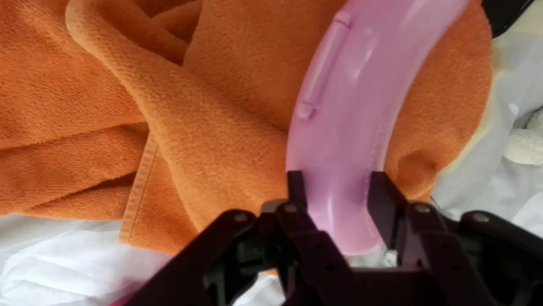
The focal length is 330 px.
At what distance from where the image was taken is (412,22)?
5.81 inches

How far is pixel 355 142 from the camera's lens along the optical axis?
0.157 metres

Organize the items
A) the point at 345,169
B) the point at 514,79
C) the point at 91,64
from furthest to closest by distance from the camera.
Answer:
the point at 514,79 → the point at 91,64 → the point at 345,169

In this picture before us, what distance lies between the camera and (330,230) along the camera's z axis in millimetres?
172

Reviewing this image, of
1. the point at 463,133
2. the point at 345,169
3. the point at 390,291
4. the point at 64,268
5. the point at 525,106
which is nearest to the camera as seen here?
the point at 390,291

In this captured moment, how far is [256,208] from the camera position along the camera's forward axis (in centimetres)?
21.2

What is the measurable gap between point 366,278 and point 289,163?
85 mm

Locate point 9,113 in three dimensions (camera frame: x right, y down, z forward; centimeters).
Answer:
(-17.2, -2.6, 22.1)

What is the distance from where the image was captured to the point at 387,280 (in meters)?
0.091

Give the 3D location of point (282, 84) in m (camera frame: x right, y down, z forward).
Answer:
(0.006, -0.037, 0.179)

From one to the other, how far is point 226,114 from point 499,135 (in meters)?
0.319

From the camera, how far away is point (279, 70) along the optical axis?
178mm

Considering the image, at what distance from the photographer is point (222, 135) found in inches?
6.90

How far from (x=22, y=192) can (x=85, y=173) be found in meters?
0.040

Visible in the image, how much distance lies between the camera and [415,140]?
0.224 metres

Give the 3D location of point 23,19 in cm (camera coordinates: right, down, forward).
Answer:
(-14.6, -7.9, 20.0)

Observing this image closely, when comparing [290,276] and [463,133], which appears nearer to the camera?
[290,276]

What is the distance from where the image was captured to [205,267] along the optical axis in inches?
3.65

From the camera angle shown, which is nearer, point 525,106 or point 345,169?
point 345,169

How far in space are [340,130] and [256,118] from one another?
4.7 centimetres

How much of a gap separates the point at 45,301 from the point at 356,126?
319 mm

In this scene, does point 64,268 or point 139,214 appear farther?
point 64,268

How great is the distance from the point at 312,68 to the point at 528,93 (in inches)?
12.06
